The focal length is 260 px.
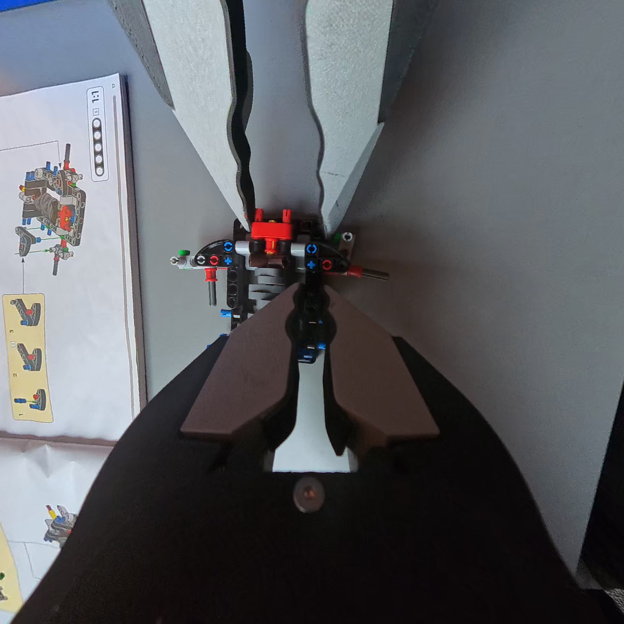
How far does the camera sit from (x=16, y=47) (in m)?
0.195

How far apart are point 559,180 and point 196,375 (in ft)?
0.661

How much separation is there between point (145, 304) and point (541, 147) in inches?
10.41

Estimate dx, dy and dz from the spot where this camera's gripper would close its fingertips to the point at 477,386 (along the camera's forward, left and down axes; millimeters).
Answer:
(3, -98, 59)

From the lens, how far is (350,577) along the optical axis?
41 millimetres

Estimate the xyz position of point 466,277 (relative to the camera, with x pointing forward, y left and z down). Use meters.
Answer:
(0.153, -0.090, -0.020)

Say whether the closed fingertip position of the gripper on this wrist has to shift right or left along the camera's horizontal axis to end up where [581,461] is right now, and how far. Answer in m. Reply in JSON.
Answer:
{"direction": "right", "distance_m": 0.152}

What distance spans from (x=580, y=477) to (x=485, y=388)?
70 mm

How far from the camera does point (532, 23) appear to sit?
0.139 metres

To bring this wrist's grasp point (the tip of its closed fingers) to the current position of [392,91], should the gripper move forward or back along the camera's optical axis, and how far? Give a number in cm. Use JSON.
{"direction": "back", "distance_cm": 6.5}

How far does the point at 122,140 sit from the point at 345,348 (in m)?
0.214

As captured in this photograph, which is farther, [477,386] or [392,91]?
[477,386]

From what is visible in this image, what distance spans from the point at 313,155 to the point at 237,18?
0.274 ft

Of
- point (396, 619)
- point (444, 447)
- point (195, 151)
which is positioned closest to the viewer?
point (396, 619)

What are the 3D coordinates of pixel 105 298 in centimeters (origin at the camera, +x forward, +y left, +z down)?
(19.0, 15.0, -1.0)

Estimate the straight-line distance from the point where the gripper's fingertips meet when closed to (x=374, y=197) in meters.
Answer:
0.067

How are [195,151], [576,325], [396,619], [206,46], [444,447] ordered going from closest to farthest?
[396,619]
[444,447]
[206,46]
[576,325]
[195,151]

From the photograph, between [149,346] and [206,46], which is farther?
[149,346]

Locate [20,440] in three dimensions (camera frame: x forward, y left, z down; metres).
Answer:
(0.207, 0.230, 0.102)

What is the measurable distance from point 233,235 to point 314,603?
158 millimetres

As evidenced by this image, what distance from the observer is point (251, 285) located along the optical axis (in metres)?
0.146

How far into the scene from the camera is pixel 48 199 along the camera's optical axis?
0.639 feet

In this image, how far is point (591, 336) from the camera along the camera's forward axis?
0.143m

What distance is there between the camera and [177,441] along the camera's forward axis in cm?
6.3

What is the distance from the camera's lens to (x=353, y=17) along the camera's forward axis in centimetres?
7.5

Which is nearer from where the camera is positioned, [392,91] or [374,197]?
[392,91]

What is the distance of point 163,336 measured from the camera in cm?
19.0
